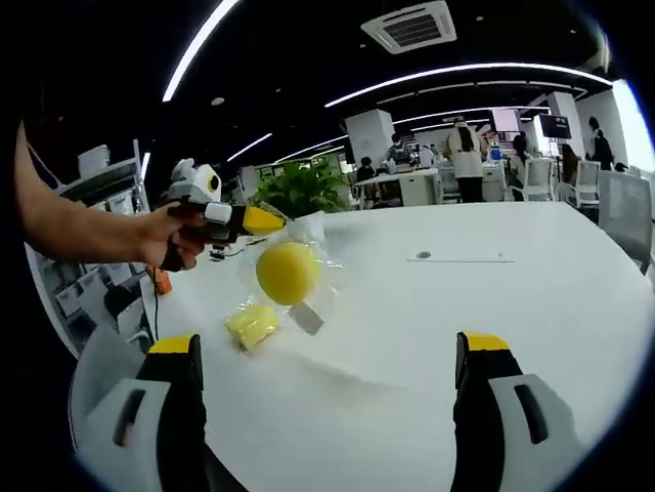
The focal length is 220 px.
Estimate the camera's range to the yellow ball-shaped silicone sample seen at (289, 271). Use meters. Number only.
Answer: 0.24
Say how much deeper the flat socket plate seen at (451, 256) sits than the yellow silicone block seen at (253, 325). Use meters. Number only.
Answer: 0.13
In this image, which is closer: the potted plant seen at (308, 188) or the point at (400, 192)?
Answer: potted plant seen at (308, 188)
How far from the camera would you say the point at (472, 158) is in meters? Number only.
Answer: 1.96
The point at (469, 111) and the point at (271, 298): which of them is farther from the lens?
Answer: point at (469, 111)
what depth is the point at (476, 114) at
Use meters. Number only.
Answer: 4.48
